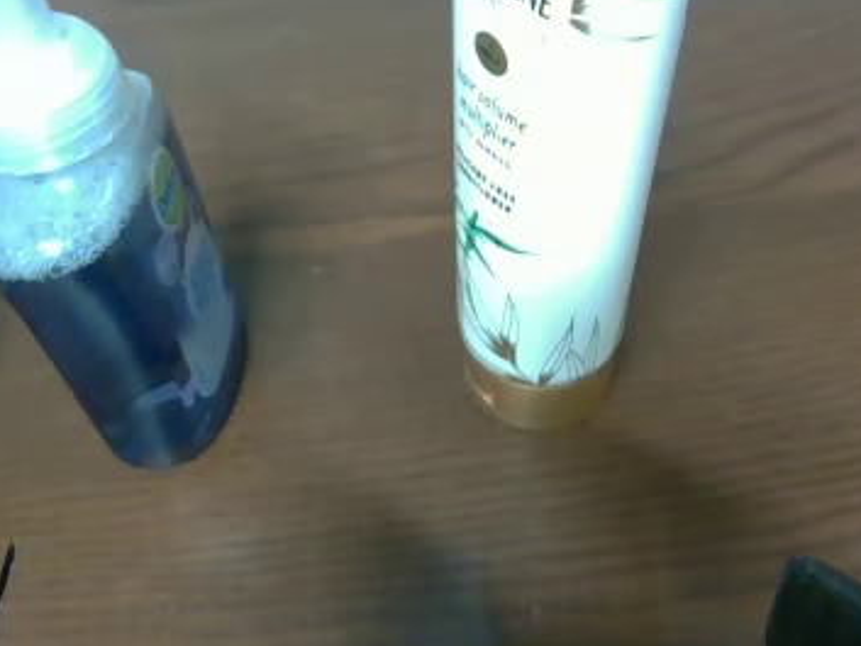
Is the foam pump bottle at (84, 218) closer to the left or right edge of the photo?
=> left
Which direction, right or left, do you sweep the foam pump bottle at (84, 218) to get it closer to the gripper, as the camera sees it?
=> right
